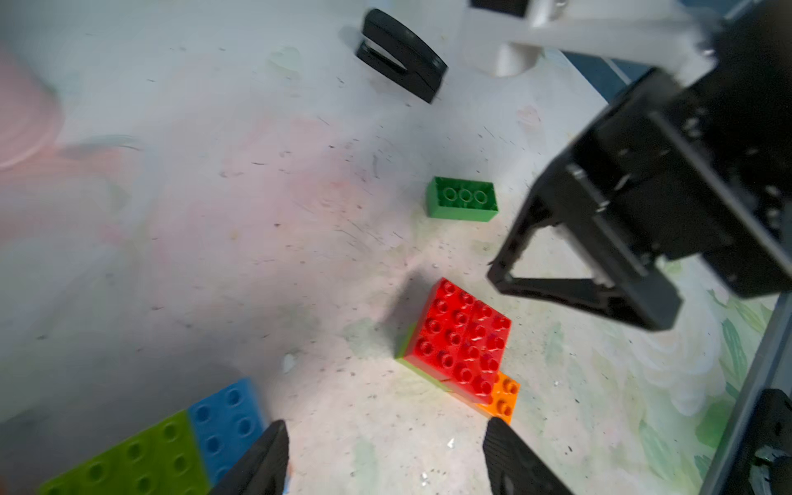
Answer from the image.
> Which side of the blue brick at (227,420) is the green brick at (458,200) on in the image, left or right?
right
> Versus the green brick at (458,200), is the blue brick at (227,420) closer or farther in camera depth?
closer
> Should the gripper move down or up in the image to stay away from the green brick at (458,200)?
down
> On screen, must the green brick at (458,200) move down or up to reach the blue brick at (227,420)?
down
